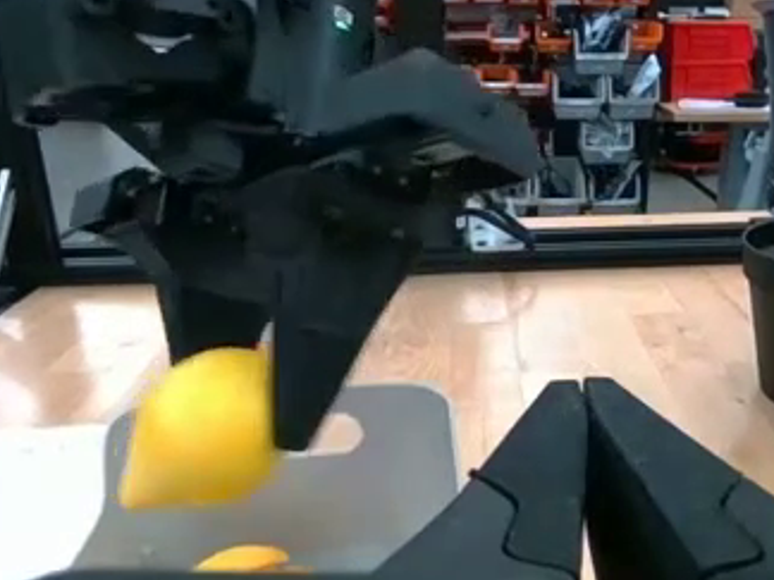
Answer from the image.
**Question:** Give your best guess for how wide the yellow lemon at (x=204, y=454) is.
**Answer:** Around 4.0 cm, I'd say.

